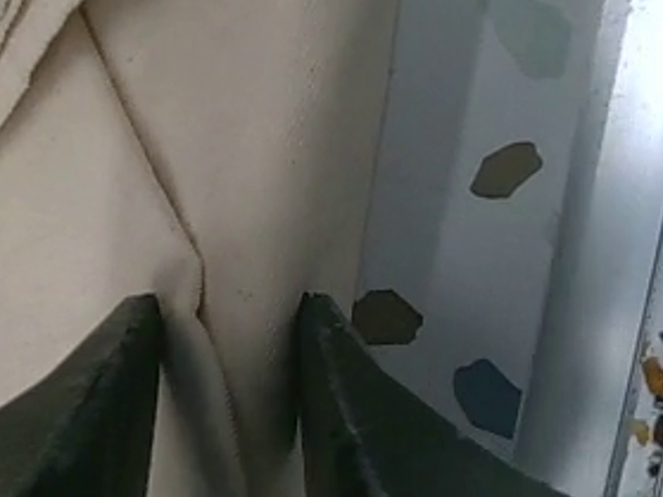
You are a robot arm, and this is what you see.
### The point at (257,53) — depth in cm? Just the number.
13.4

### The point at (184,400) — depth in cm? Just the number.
14.5

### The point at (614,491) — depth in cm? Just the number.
17.5

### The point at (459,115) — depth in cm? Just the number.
17.2

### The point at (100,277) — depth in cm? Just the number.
15.0

